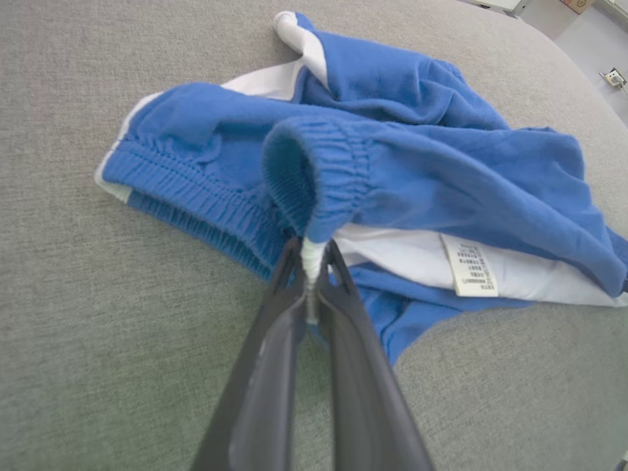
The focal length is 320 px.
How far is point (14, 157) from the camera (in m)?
0.124
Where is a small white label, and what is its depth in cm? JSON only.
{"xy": [475, 285], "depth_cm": 15.3}
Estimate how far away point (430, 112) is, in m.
0.188
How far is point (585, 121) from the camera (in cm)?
34.5
